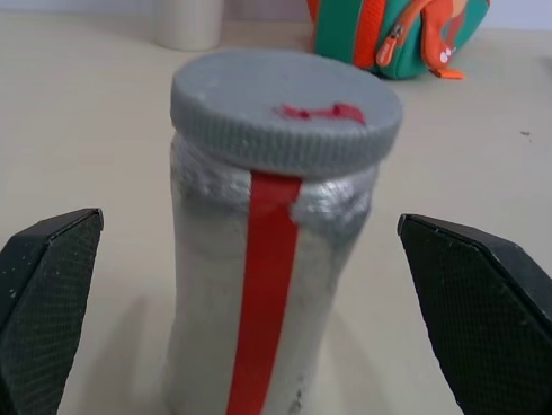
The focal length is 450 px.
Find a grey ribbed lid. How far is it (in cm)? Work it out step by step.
Location: (230, 96)
Edges: (171, 93), (396, 131)
Size in the image = √((396 - 171)² + (131 - 93)²) = 228 px
Real size ≈ 4.0 cm
Distance = focal length · real size / size in the image = 450 · 4.0 / 228 = 7.9 cm
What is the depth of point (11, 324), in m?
0.06
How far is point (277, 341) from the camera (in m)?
0.10
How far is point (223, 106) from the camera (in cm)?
7.4
